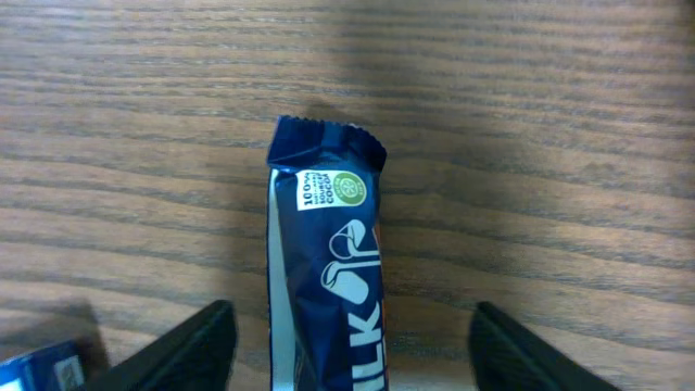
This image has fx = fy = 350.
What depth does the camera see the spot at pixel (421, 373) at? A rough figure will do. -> The camera depth at the spot at pixel (421, 373) is 11 centimeters.
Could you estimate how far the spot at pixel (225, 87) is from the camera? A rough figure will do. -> From the lens, the spot at pixel (225, 87) is about 12 centimeters away.
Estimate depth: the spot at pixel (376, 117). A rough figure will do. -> The camera is separated from the spot at pixel (376, 117) by 12 centimeters.
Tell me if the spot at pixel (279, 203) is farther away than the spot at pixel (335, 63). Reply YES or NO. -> NO
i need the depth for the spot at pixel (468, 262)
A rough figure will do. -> From the viewpoint of this photo, the spot at pixel (468, 262) is 11 centimeters away.
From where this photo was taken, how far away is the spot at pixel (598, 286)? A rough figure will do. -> Along the camera's viewing axis, the spot at pixel (598, 286) is 11 centimeters out.
